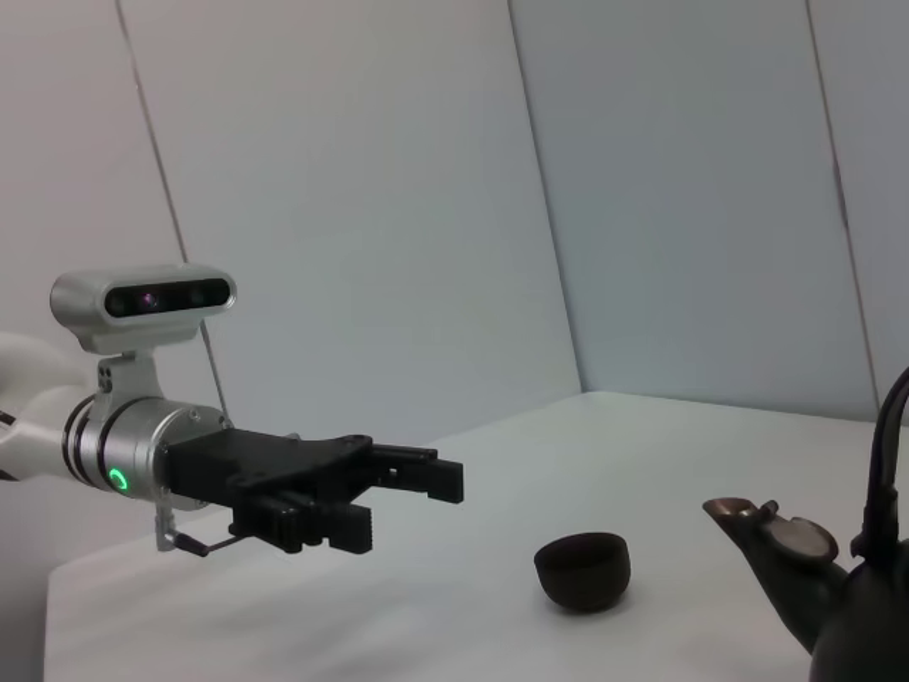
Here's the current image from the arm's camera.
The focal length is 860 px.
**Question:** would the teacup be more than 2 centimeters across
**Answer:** Yes.

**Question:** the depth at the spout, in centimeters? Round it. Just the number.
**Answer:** 29

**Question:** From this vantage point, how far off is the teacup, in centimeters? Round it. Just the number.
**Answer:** 45

